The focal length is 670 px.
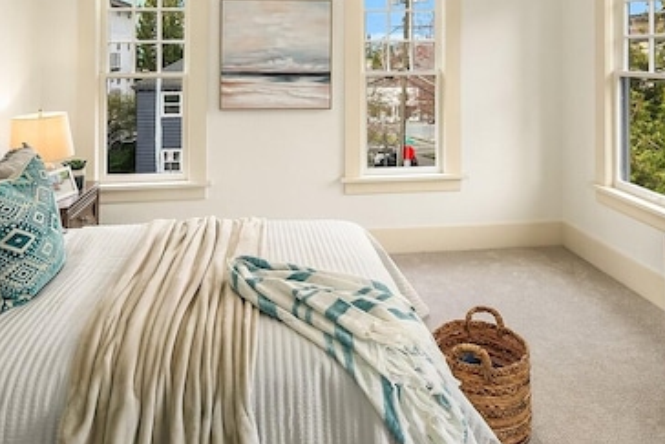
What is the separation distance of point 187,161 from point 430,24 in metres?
2.18

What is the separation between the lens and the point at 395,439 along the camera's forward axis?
1.63 m

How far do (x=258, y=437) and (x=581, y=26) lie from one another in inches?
173

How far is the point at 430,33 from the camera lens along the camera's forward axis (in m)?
5.31

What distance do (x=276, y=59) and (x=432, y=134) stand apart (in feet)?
4.51

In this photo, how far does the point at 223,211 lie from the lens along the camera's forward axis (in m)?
5.14

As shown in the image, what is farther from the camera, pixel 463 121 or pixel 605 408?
pixel 463 121

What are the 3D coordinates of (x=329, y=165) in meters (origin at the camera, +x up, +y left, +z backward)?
(0.44, 0.02, -5.23)

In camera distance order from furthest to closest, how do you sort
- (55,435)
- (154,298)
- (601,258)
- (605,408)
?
(601,258) → (605,408) → (154,298) → (55,435)

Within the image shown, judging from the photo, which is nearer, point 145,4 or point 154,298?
point 154,298

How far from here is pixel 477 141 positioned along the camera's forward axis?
17.5 feet

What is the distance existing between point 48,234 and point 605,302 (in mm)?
3261

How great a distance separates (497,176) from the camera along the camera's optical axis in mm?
5413

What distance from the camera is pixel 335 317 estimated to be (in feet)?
5.98

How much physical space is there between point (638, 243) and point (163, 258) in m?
3.21

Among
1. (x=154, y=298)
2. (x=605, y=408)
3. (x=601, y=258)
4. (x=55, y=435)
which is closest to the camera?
(x=55, y=435)

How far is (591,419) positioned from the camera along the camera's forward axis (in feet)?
8.85

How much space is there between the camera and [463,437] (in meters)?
1.70

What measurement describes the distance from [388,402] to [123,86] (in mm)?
4124

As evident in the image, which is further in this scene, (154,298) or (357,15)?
(357,15)

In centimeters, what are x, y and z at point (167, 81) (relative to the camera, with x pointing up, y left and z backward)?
(106, 125, -509)

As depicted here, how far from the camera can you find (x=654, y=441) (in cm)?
252

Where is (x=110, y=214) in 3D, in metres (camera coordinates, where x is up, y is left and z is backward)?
(0.05, 1.68, -5.07)
